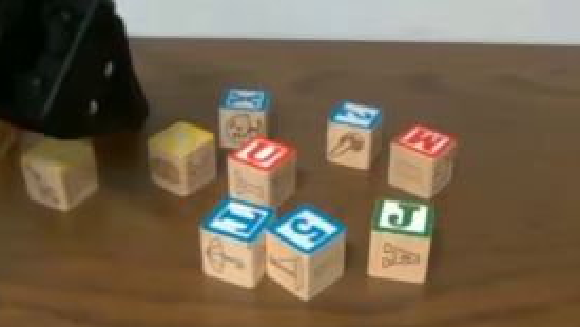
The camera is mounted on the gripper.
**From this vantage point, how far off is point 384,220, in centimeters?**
35.1 cm

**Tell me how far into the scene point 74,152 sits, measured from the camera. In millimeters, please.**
404 mm

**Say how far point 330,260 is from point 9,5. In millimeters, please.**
188 mm

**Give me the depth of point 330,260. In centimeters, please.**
34.4 cm

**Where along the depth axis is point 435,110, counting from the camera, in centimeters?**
51.2 cm

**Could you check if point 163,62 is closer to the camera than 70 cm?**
Yes

